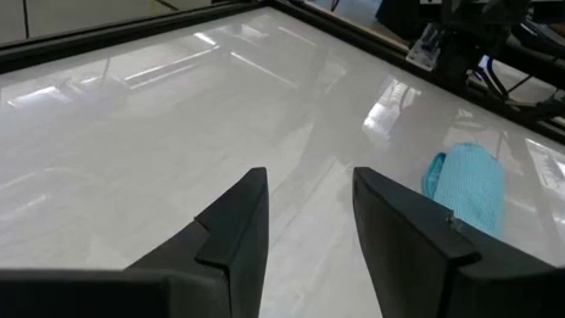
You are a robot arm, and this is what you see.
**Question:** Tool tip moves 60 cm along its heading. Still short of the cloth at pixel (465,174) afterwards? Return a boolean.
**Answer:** false

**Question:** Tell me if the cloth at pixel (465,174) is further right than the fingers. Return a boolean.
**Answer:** true

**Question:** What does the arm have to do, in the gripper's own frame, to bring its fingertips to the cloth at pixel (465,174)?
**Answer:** right: 17.4 cm; down: 12.1 cm; forward: 24.1 cm

